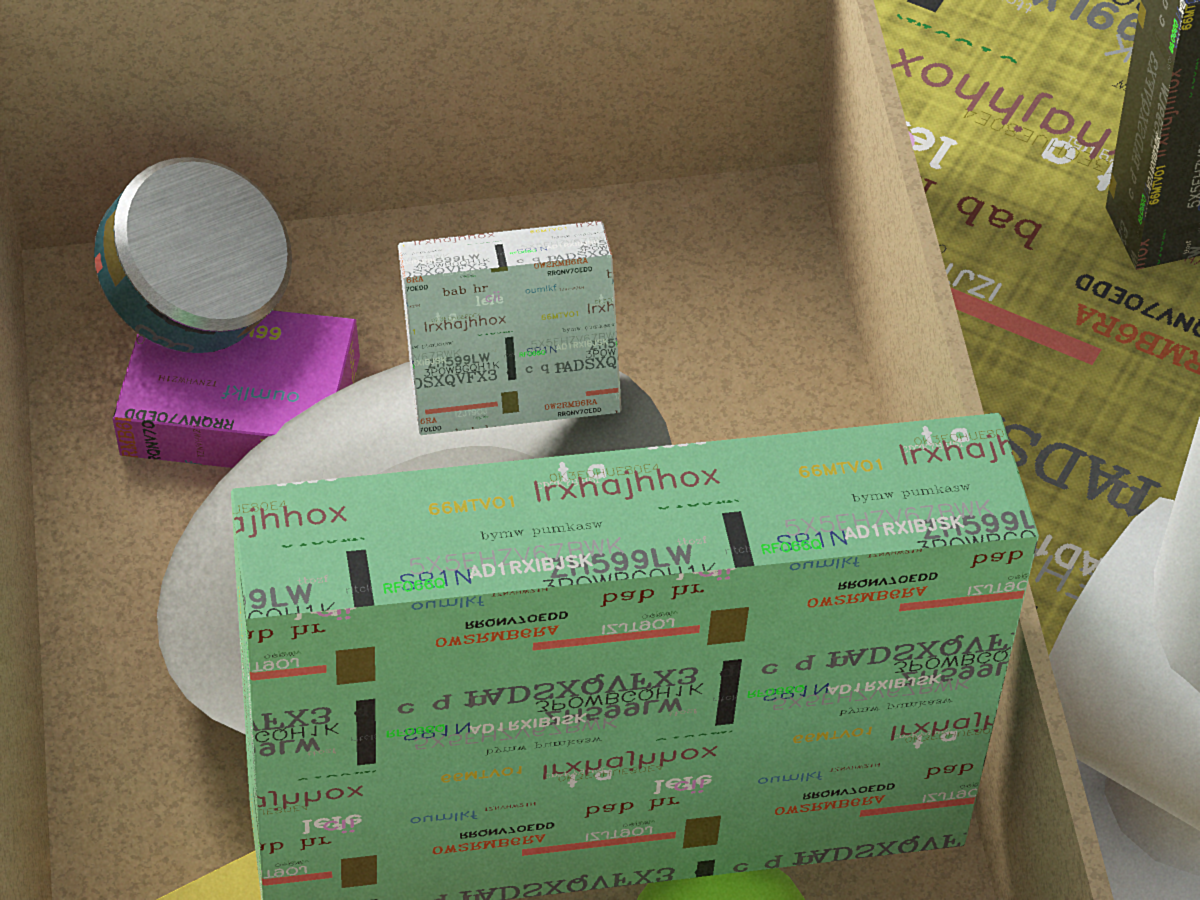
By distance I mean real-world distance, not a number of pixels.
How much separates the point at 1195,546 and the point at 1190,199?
14.31 inches

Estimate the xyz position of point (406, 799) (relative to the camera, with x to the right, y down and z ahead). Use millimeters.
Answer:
(-71, 128, 1215)

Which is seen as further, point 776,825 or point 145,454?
point 145,454

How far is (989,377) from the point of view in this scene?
154.3 centimetres

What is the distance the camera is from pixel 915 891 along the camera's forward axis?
1.375 meters

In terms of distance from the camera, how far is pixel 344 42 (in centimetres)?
151.1

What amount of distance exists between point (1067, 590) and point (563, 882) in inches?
12.23

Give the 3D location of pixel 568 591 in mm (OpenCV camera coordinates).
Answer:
(-11, 48, 1134)

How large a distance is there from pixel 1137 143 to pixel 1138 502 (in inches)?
6.70

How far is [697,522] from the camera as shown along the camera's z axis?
1152mm

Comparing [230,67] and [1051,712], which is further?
[230,67]

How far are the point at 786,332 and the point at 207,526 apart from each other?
29.1cm

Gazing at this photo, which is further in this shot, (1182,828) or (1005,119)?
(1005,119)

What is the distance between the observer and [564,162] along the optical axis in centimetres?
159.5

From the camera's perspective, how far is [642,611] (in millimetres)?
1150

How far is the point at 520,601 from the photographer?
3.721 ft

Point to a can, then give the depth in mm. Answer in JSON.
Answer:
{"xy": [192, 255], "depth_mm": 1483}

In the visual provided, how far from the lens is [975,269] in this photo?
1.582m
